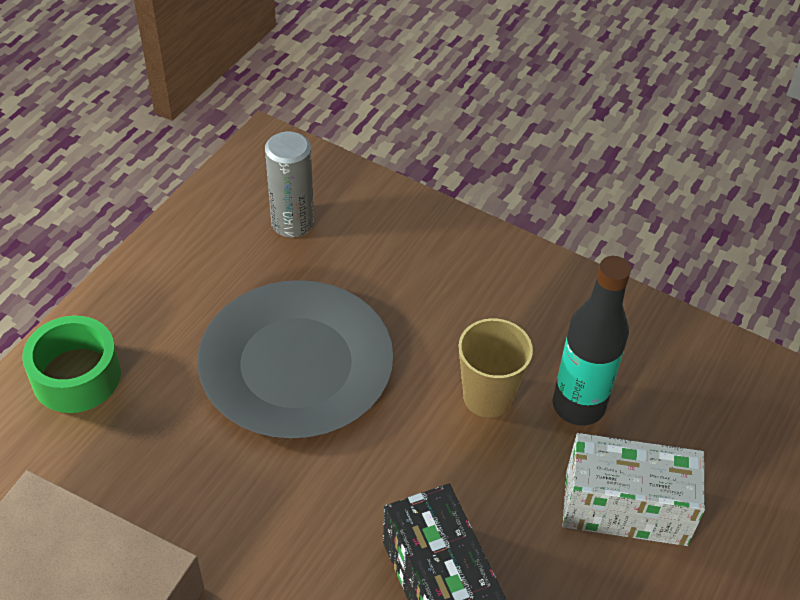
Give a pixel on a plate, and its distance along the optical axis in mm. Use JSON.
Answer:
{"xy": [295, 359], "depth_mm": 1310}

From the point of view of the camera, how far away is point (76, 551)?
1082 millimetres

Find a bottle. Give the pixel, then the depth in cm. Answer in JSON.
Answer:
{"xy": [594, 347], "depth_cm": 116.3}

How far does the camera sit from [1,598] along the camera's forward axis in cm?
105.1

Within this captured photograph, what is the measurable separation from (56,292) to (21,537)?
153.8 centimetres

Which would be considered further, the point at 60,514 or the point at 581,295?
the point at 581,295

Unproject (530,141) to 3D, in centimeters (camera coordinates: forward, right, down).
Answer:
(290.1, 32.6, -39.6)

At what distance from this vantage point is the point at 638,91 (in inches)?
119.36

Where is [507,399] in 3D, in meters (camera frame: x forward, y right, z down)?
(1.246, 0.115, 0.107)

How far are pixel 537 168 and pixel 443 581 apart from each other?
1.891 meters

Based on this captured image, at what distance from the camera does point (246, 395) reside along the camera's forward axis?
4.179 feet

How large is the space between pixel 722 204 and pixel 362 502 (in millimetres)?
1829

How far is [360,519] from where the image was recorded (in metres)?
1.191

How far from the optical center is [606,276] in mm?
1102

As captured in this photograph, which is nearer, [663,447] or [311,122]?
[663,447]

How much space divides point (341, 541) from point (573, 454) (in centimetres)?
25.1

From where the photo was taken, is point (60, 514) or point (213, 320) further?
point (213, 320)

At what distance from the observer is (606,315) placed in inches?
44.94

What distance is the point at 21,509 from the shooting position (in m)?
1.108
